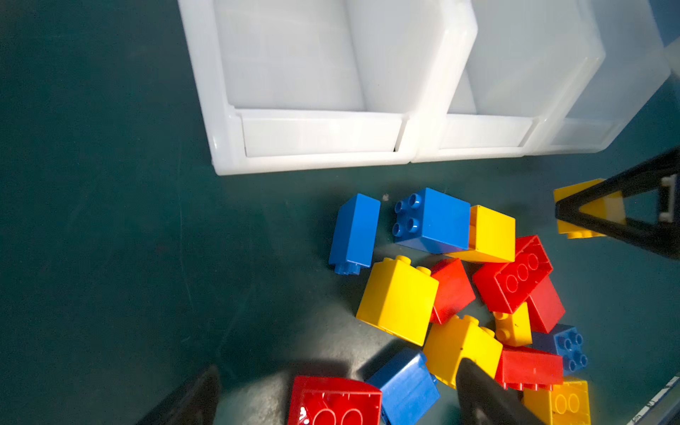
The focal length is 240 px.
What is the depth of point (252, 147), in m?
0.11
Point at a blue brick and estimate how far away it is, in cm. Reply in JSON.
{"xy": [430, 227], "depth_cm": 15.4}
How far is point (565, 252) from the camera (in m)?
0.24
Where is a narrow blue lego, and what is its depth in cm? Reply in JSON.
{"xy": [357, 214], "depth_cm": 13.7}
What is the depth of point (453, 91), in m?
0.13
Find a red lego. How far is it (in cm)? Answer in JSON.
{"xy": [327, 400], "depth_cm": 12.9}
